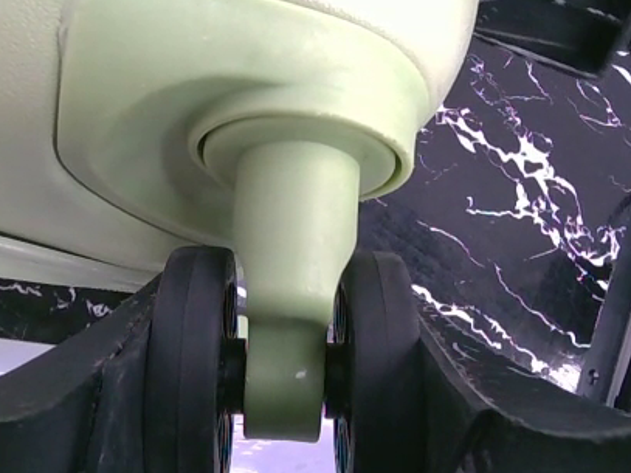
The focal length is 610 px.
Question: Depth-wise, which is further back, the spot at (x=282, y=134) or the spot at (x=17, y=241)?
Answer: spot at (x=17, y=241)

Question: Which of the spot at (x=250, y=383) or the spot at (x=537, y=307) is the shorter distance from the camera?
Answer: spot at (x=250, y=383)

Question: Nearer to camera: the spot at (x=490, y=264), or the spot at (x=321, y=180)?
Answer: spot at (x=321, y=180)

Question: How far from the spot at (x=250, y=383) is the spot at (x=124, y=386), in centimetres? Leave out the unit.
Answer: 4

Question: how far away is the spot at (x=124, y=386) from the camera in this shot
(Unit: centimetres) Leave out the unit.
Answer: 8

